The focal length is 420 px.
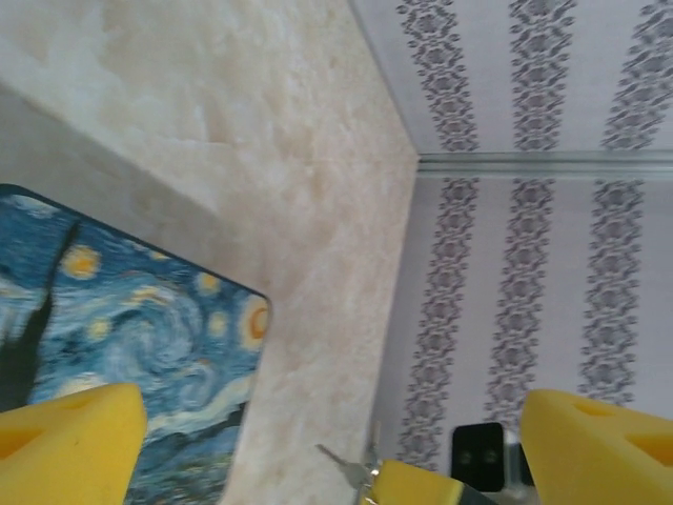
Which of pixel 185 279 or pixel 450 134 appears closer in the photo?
pixel 185 279

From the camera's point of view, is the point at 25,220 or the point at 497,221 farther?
the point at 497,221

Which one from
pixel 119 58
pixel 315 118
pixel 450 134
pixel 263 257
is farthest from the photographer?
pixel 450 134

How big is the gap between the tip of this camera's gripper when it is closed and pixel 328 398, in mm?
466

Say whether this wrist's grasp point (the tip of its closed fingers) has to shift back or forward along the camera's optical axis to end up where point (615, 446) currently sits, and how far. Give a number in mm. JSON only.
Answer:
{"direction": "back", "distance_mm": 28}

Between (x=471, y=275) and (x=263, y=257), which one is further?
(x=471, y=275)

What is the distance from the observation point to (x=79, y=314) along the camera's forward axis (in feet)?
0.505

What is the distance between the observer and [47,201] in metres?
0.140

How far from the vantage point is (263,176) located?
14.48 inches

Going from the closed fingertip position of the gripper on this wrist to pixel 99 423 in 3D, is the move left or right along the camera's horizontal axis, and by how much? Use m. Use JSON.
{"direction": "left", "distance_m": 0.045}

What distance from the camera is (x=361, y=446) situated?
0.660 metres

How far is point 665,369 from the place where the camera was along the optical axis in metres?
0.610

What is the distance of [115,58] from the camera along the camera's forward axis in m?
0.234

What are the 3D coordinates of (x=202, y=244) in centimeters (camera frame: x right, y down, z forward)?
(-9.5, -0.9, 31.0)

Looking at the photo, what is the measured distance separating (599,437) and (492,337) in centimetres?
70.4

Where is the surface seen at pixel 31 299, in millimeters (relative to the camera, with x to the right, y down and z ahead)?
(-101, 15, 138)

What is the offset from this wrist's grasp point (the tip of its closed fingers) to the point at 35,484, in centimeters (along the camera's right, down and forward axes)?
(-4.5, 0.0, -3.2)

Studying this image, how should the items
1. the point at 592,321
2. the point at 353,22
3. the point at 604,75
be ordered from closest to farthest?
the point at 353,22 → the point at 604,75 → the point at 592,321

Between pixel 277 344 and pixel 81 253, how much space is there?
27.9 cm

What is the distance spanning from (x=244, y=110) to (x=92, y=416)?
30.2cm

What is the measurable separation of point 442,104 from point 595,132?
0.252 metres

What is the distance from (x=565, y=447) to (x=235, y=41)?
33.7cm

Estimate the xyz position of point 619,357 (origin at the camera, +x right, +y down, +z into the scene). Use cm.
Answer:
(45.2, 15.8, 63.7)

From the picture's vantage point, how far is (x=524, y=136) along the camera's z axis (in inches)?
28.41

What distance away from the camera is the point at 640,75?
0.543 metres

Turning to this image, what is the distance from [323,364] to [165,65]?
1.216ft

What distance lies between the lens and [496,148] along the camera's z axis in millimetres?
779
